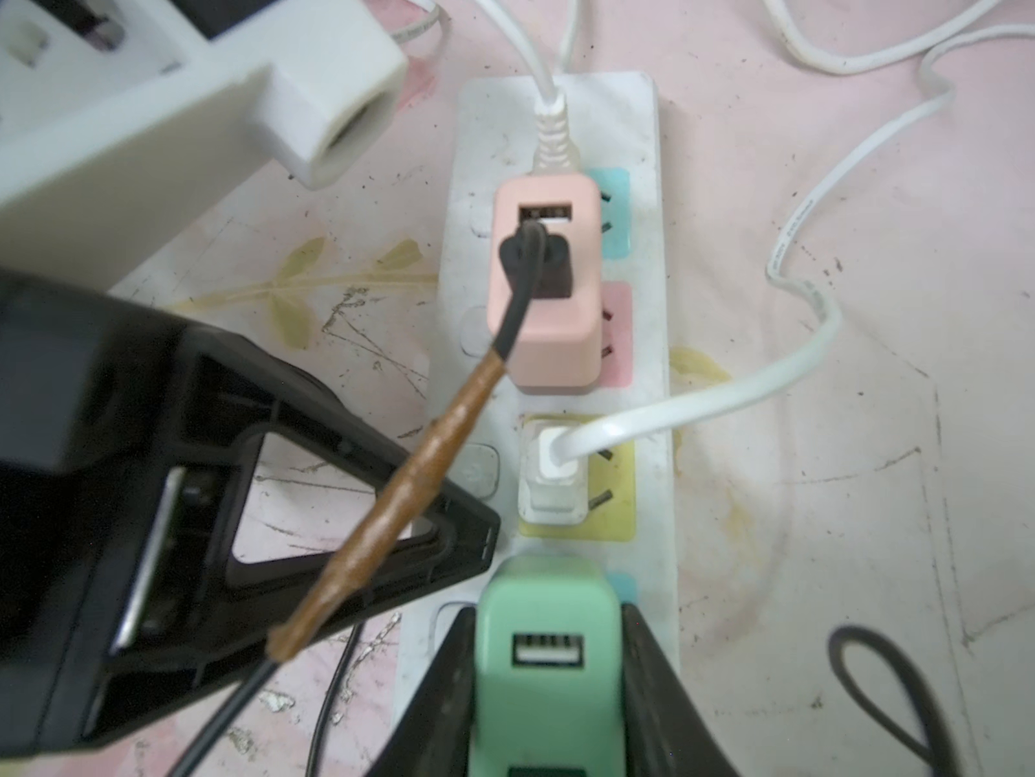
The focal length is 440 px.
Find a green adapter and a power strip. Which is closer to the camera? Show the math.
Green adapter: at (546, 730), depth: about 7.5 cm
Power strip: at (623, 535), depth: about 12.5 cm
Comparison: 7.5 < 12.5
Closer to the camera: green adapter
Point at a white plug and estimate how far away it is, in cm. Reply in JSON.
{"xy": [550, 503], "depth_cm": 11.8}
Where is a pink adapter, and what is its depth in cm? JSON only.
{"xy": [555, 360], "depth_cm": 10.6}
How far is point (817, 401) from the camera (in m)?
0.157
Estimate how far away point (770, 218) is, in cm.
17.8
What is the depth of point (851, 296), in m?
0.167
